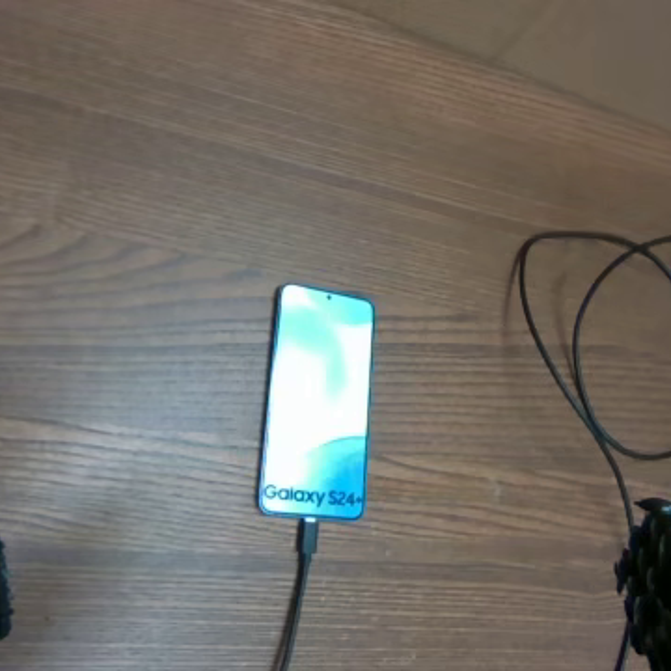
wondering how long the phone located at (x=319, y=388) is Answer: 15.5 centimeters
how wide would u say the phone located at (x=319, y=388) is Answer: 7.4 centimeters
